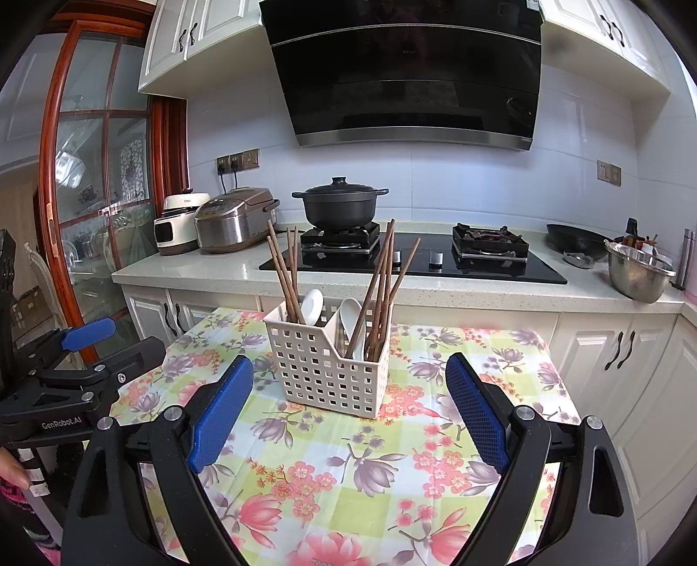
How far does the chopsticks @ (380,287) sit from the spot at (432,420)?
~8.0 in
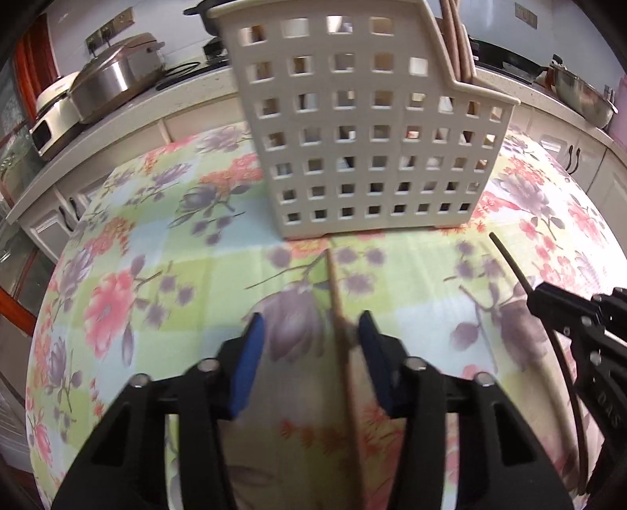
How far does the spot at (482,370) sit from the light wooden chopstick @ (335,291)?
~4.1 in
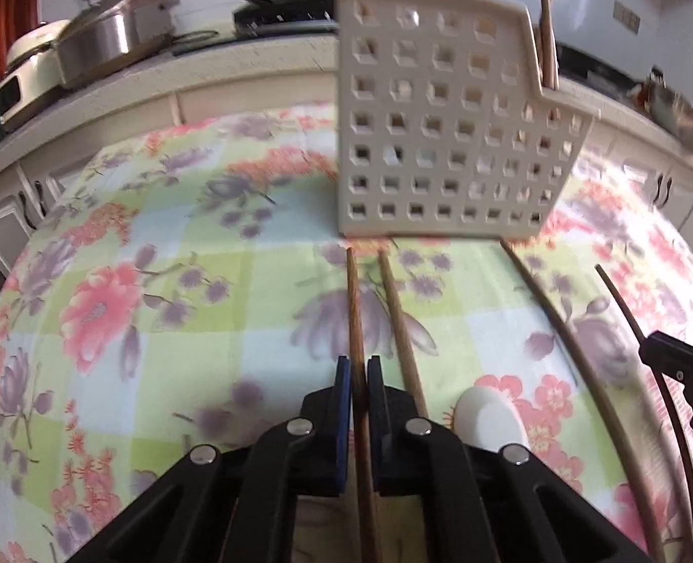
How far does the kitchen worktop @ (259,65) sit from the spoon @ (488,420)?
~15.7 in
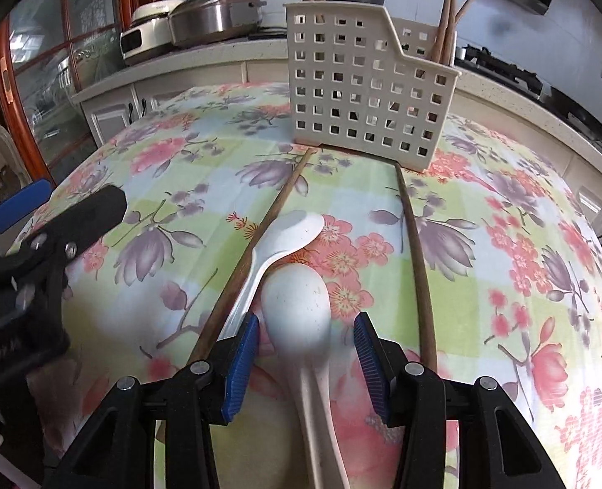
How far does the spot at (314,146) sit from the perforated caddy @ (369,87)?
~3.5 in
